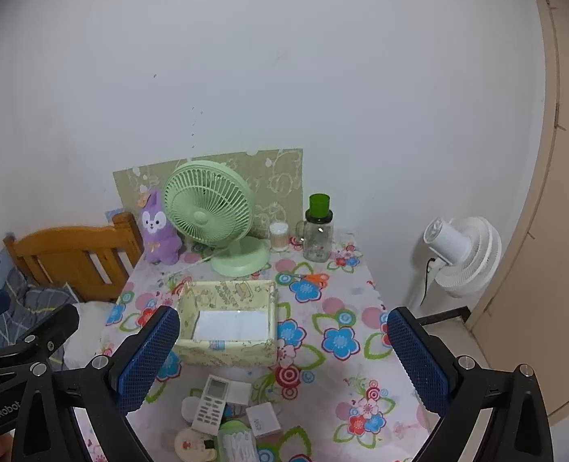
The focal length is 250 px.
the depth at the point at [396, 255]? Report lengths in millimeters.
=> 903 millimeters
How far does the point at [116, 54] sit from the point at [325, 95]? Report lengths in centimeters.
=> 60.9 centimeters
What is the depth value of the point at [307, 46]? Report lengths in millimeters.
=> 512 millimeters
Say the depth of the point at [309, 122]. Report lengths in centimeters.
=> 63.0 centimeters
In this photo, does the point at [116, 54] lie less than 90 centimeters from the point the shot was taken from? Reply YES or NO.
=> YES
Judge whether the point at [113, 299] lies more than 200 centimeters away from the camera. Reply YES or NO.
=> NO
